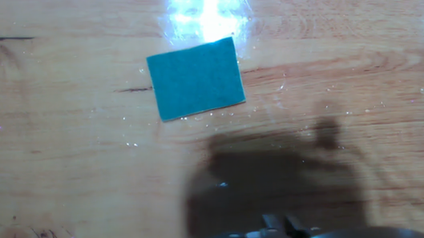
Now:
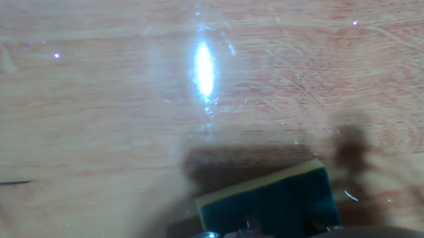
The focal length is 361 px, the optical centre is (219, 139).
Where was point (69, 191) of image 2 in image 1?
[60, 46]
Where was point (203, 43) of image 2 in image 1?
out of view
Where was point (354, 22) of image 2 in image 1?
out of view
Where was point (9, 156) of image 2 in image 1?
[20, 19]
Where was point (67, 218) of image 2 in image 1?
[59, 65]
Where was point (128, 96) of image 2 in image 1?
out of view
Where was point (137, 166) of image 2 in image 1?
[107, 32]
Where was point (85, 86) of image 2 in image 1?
out of view
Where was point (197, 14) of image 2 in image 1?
out of view
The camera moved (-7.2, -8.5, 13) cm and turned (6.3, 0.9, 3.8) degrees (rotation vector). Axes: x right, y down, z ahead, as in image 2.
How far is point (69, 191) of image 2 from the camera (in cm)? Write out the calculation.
Same point in image 1: (60, 46)
Lens distortion: small
Without the rotation = (60, 46) rotated by (-6.3, -0.9, -3.8) degrees = (52, 97)
Parallax in y = 97 - 191 = -94 px
Pixels from centre = 97 - 139 = -42 px
Depth = (focal length * move down - pixels from centre * move ahead) / parallax = (361 * (-8.5) - (-42) * 13) / (-94) = (-3068.5 - (-546)) / (-94) = -2522.5 / (-94) = 26.8 cm
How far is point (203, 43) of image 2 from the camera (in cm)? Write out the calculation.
Same point in image 1: out of view, so can't triangulate
Depth ≈ 27.2 cm
